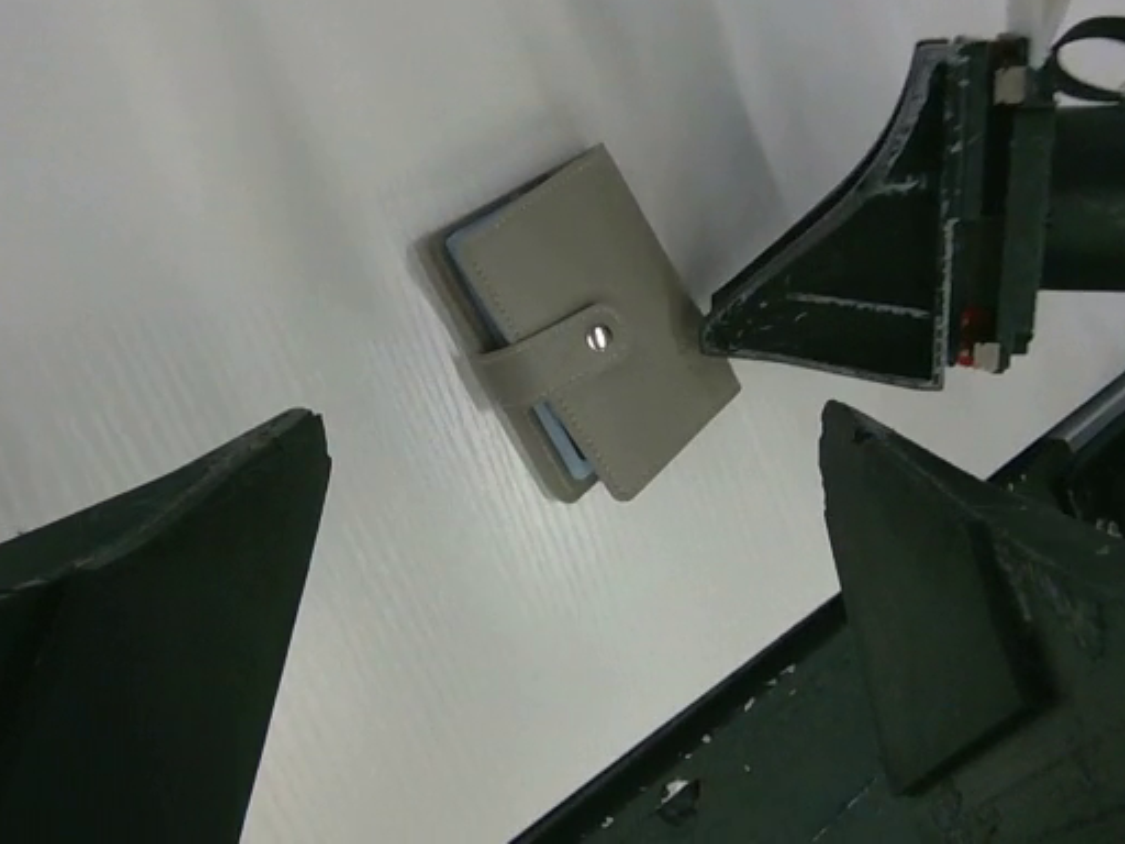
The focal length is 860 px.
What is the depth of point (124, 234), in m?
0.246
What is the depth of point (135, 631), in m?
0.085
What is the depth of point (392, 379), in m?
0.279
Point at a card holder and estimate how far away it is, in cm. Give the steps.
Location: (574, 311)
Endpoints: (506, 200), (660, 471)
Span in pixels = √((660 − 506)² + (471 − 200)²) = 312 px
Real span ≈ 10.8 cm
Depth = focal length × real span / span in pixels = 860 × 10.8 / 312 = 29.8 cm
